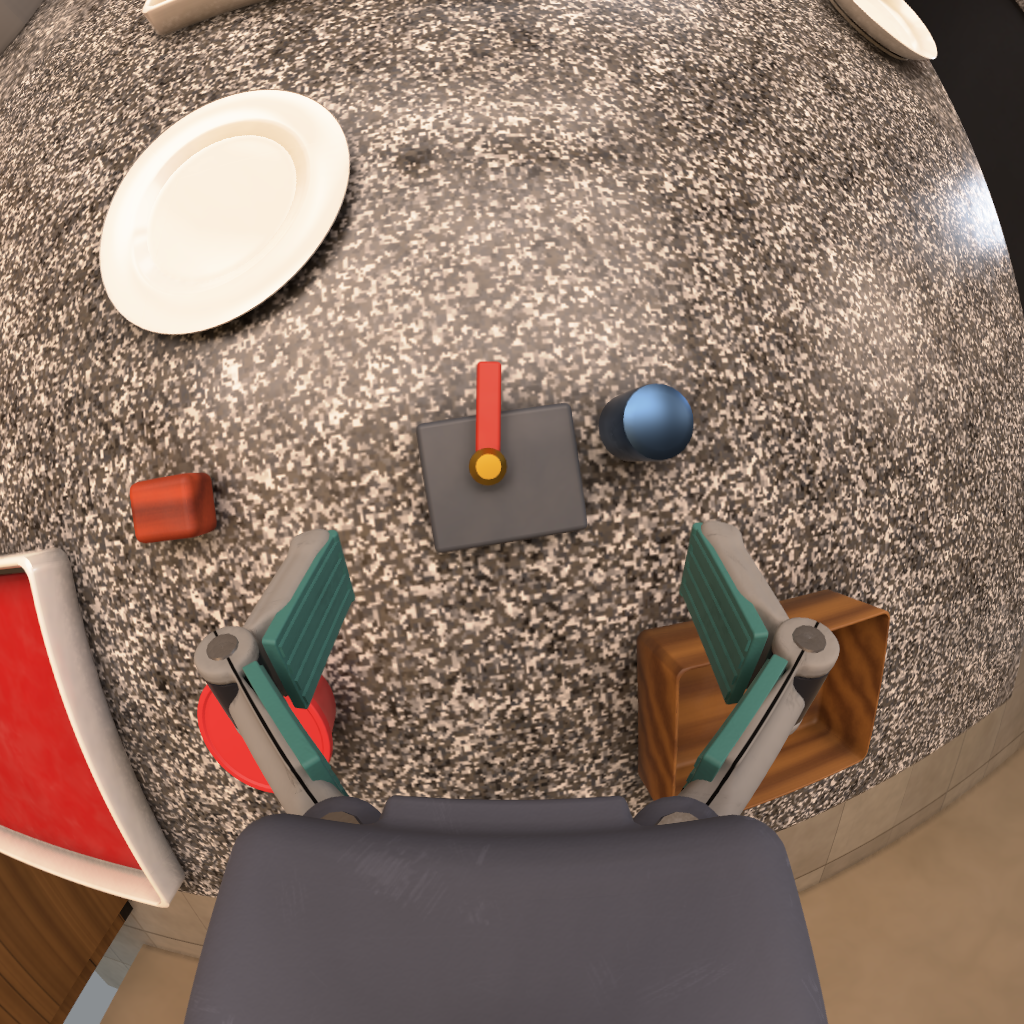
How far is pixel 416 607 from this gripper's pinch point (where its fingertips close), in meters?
0.269

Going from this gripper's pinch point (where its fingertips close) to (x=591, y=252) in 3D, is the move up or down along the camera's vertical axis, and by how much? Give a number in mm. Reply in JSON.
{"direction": "up", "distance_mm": 231}

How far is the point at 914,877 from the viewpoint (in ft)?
4.671

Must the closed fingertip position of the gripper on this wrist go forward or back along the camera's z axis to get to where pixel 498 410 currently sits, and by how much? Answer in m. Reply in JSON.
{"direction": "forward", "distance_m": 0.216}

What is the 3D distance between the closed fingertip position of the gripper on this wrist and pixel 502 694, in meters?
0.300

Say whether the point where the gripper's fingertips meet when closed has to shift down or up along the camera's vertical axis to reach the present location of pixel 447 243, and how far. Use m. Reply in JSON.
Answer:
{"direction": "up", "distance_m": 0.232}

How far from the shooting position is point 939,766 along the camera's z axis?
1703mm

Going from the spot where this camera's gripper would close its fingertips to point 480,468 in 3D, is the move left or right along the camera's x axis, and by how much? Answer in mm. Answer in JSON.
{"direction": "left", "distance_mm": 23}

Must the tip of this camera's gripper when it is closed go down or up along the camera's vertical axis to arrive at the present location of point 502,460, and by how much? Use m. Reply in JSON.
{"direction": "up", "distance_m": 0.051}

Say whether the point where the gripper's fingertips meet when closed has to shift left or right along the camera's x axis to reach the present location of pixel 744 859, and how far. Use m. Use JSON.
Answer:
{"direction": "right", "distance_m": 0.025}

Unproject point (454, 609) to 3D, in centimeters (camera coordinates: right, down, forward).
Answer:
(-4.6, 7.8, 38.9)

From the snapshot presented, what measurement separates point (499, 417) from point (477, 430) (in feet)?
0.061

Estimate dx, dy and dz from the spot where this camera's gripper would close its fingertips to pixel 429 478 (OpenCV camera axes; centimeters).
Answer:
(-6.2, -3.9, 22.7)

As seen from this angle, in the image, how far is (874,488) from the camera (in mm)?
422

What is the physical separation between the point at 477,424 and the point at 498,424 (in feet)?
0.050

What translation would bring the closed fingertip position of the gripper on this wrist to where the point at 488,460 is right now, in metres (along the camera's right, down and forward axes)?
(-0.017, -0.050, 0.213)

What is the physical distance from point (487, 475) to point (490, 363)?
8.2 centimetres

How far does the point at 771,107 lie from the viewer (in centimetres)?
37.0

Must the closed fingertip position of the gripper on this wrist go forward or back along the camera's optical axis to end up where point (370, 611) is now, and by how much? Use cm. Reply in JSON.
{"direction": "forward", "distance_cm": 24.7}

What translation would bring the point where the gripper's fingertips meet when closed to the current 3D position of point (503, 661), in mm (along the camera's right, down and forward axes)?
(-8, 110, 262)
